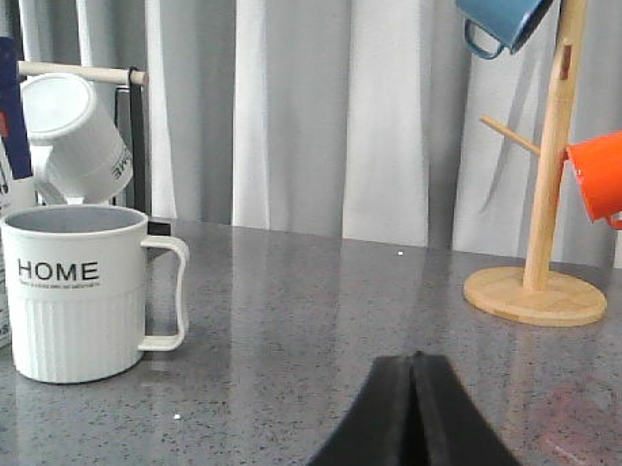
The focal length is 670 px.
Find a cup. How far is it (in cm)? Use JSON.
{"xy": [73, 291], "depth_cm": 39.6}
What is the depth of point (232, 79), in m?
0.80
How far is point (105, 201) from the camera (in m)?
0.64
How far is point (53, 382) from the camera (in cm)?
41.7
